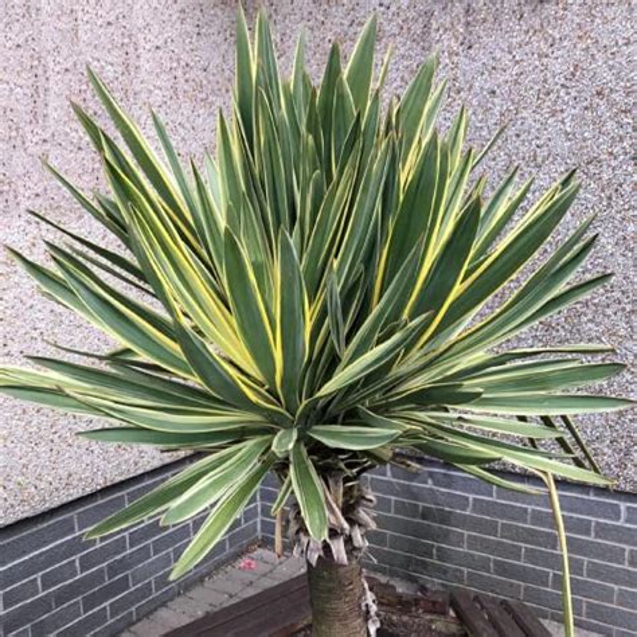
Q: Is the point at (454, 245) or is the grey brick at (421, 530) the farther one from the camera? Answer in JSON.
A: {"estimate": "grey brick at (421, 530)"}
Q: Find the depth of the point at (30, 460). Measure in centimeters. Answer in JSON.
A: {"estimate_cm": 178}
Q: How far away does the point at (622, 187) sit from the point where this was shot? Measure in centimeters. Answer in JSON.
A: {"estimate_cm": 180}
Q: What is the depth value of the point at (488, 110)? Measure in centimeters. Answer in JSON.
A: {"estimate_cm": 192}
